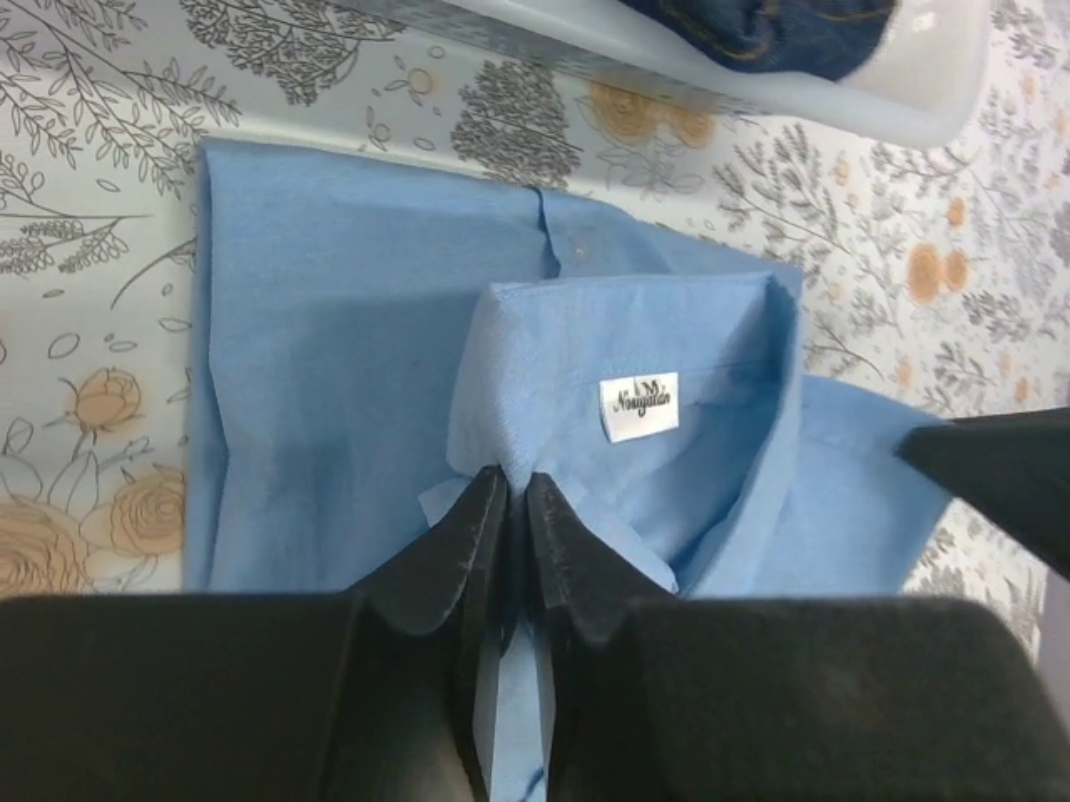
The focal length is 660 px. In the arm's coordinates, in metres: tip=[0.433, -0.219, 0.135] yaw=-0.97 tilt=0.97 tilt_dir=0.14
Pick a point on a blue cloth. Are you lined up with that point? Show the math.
Blue cloth: at (343, 266)
Where the gripper would land, going straight down: (515, 486)
Error right in the picture ~ -0.008 m
Error up in the picture ~ 0.063 m
Picture right, in the arm's axes = (cos(yaw), sin(yaw)) = (cos(-0.97), sin(-0.97)) = (0.565, -0.825)
Picture up, in the arm's axes = (-sin(yaw), cos(yaw)) = (0.825, 0.565)
Move = error right * picture right + error up * picture up = -0.008 * (0.565, -0.825) + 0.063 * (0.825, 0.565) = (0.047, 0.042) m
Target = tip + move = (0.433, -0.219) + (0.047, 0.042) = (0.480, -0.177) m
Distance to move = sqrt(0.047**2 + 0.042**2) = 0.063 m
Lined up (within 0.02 m)? 0.063 >= 0.02, so no
